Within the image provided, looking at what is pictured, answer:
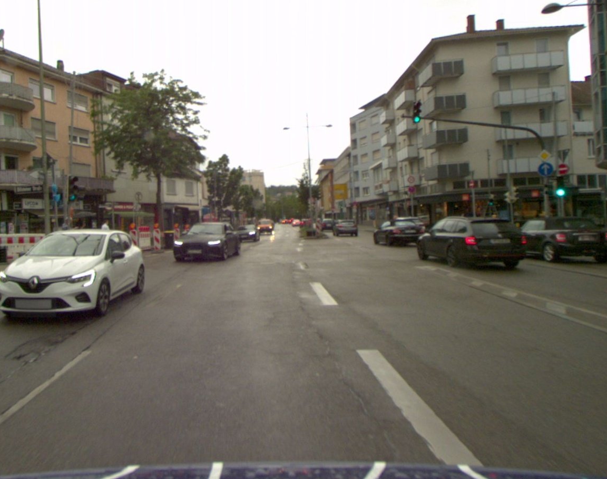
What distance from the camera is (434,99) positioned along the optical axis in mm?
41613

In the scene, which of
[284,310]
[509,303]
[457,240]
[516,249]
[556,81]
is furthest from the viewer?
[556,81]

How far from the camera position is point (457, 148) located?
42.8m

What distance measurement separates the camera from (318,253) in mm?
20848

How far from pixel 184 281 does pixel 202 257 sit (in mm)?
4603

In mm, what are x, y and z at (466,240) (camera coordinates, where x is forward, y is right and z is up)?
(13939, 4140, -3)

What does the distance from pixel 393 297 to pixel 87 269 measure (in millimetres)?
5874

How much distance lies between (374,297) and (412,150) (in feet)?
138

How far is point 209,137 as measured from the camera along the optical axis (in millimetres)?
33080

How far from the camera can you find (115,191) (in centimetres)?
3650

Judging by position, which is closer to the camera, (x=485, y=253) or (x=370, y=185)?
(x=485, y=253)

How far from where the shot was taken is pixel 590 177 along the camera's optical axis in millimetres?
43908

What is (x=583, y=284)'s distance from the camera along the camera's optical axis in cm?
1197

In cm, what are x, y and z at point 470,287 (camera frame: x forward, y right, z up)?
(1128, 344, -102)

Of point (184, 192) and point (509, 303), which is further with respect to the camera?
point (184, 192)

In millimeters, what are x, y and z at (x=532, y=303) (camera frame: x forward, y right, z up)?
(9441, 3892, -1112)

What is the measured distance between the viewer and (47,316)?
6.62m

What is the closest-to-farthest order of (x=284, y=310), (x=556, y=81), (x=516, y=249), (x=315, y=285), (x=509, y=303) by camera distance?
(x=284, y=310) < (x=509, y=303) < (x=315, y=285) < (x=516, y=249) < (x=556, y=81)

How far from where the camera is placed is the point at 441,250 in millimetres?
15541

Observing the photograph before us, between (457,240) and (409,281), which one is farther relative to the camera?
(457,240)

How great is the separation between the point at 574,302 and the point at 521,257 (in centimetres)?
375

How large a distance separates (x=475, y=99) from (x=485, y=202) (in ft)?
28.4

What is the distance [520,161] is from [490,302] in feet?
119
